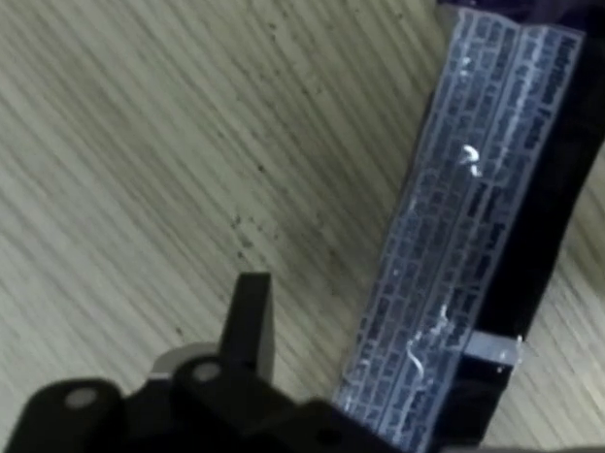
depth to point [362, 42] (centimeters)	15.5
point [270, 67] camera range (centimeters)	15.7
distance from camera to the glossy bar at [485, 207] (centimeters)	15.0
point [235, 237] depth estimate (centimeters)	16.7
